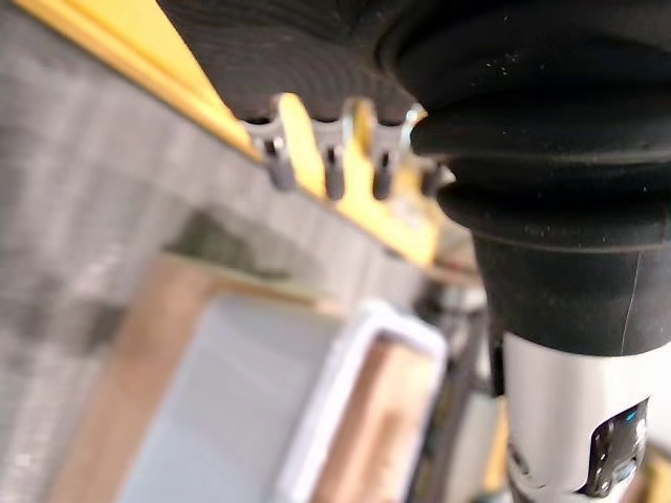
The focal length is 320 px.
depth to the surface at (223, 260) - 27.2 inches
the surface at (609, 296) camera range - 2.4 inches
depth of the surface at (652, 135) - 1.7 inches
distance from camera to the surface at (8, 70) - 14.7 inches
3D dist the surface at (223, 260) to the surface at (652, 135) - 28.3 inches
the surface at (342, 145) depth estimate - 4.7 inches
